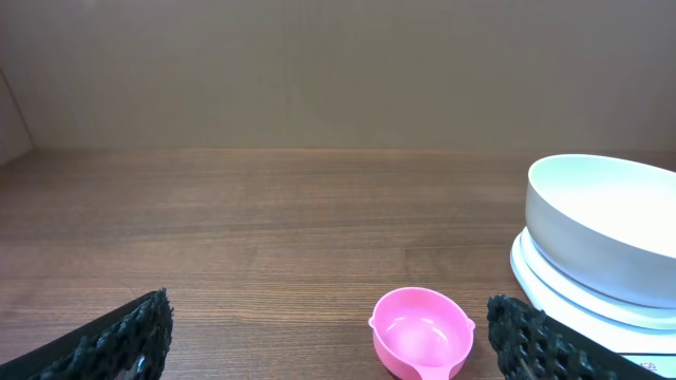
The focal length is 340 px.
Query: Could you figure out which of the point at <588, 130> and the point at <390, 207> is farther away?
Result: the point at <588, 130>
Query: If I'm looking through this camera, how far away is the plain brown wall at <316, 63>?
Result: 548 millimetres
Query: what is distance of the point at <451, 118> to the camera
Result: 597 millimetres
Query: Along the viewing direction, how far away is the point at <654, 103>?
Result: 587 millimetres
